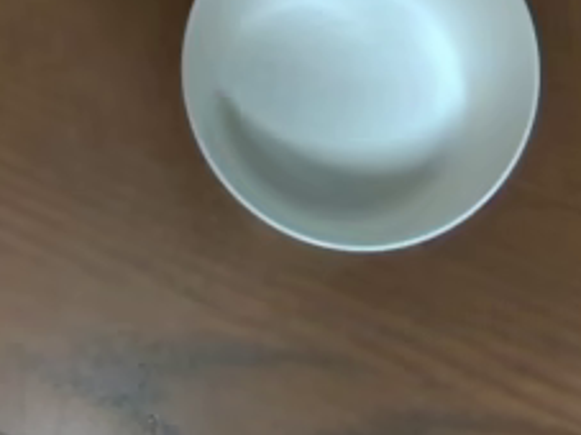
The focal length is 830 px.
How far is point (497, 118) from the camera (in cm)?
29.1
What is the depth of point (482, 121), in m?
0.299
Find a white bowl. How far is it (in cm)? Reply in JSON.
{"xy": [362, 78], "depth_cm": 31.9}
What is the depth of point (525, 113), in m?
0.278
